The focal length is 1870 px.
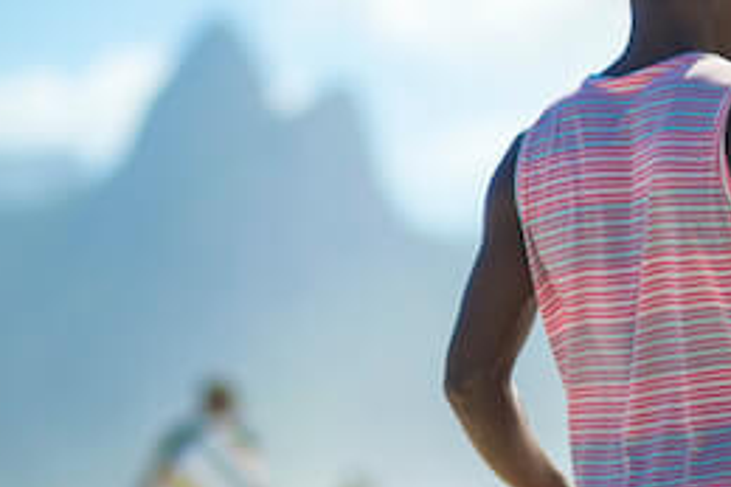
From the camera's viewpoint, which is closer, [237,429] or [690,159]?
[690,159]

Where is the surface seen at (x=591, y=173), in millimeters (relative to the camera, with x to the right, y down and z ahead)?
(315, -98, 2595)

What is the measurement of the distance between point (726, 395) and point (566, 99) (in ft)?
1.73

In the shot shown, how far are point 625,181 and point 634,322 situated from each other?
0.64 ft

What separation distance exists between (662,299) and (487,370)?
1.24 feet

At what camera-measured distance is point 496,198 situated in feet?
9.20

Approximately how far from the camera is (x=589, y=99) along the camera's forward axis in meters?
2.65

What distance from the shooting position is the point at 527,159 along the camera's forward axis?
8.96 ft

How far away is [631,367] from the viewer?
98.7 inches

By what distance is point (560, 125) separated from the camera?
2.68 metres

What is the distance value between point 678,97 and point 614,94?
15 centimetres

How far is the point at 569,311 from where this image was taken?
2.62m

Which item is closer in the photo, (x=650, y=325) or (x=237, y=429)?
(x=650, y=325)

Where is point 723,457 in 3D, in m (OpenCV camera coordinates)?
(0.46, 0.28, 2.41)

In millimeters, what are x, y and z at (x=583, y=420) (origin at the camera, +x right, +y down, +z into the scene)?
(303, 246, 2593)

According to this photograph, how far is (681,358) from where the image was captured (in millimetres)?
2450

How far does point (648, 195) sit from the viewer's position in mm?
2498

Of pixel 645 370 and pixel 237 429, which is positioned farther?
pixel 237 429

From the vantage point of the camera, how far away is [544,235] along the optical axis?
268cm

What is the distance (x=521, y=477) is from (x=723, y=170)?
0.64 meters

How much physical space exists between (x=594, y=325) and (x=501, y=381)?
0.84ft
